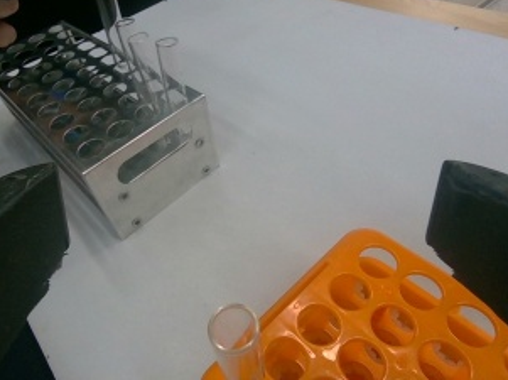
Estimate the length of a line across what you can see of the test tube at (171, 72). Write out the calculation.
Real size: about 4.7 cm
Edge pixels: (166, 37), (177, 109)
Size in pixels = sqrt((177 - 166)^2 + (109 - 37)^2) = 73 px
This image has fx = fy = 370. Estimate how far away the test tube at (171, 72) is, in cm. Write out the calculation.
Distance = focal length * real size / size in pixels = 370 * 4.7 / 73 = 23.8 cm
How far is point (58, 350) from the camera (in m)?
0.226
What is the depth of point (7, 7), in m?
0.278
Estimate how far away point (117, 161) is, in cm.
23.8
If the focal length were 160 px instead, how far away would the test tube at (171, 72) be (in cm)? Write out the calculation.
Distance = focal length * real size / size in pixels = 160 * 4.7 / 73 = 10.3 cm
